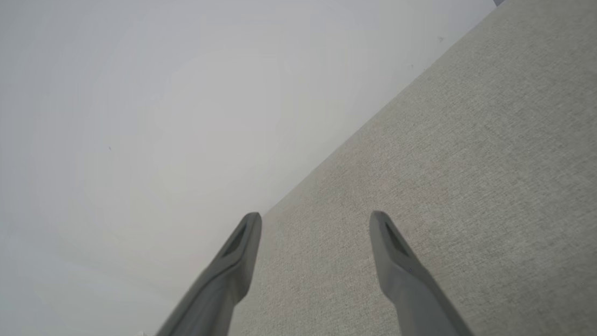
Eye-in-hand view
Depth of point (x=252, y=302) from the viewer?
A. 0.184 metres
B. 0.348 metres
B
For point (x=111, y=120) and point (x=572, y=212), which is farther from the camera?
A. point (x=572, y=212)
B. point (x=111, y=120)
B
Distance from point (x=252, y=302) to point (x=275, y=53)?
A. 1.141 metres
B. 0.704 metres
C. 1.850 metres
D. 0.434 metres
D
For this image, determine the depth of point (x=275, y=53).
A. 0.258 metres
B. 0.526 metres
B
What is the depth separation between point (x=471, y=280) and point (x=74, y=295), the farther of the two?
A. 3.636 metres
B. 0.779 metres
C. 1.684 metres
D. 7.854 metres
B
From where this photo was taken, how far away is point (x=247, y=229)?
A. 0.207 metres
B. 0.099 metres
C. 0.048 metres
B
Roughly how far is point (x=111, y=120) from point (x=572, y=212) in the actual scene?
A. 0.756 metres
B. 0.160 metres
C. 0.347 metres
A
